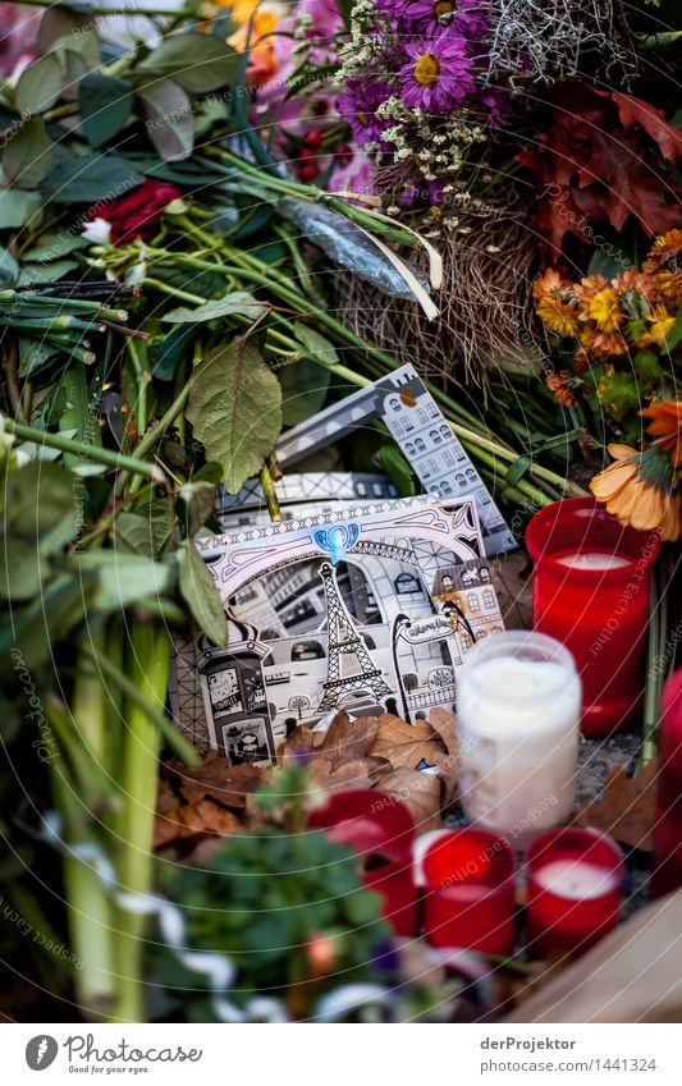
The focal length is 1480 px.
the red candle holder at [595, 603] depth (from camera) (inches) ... 29.8
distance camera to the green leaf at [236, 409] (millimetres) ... 831
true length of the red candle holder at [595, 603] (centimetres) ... 12.3
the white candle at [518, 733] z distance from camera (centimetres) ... 67.7
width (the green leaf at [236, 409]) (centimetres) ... 5.3
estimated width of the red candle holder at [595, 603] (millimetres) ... 60
